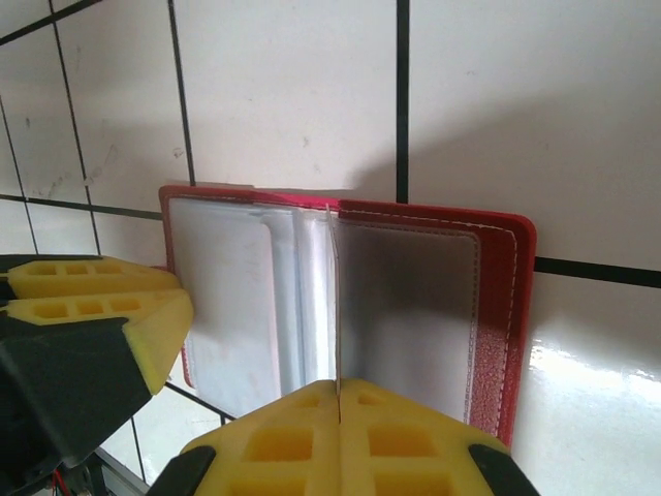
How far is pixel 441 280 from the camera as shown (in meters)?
0.11

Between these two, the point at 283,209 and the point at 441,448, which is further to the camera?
the point at 283,209

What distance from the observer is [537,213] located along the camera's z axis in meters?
0.10

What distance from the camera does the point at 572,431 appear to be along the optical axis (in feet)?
0.36

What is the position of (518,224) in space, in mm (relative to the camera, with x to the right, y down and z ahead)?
(46, -7, 99)

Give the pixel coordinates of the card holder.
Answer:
[403, 310]

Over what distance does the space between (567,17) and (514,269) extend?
0.06 metres

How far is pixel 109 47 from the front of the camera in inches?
7.43

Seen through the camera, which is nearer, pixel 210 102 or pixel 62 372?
pixel 62 372

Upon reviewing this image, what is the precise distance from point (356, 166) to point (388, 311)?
0.05 meters

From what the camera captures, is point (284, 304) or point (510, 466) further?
point (284, 304)

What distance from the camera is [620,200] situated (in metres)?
0.09

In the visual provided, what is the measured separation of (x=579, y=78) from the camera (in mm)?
90

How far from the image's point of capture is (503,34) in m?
0.10

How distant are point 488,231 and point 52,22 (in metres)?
0.25

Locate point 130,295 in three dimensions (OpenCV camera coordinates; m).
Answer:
(-0.079, 0.017, 0.160)

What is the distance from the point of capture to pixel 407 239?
0.381 ft

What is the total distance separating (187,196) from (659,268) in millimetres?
162
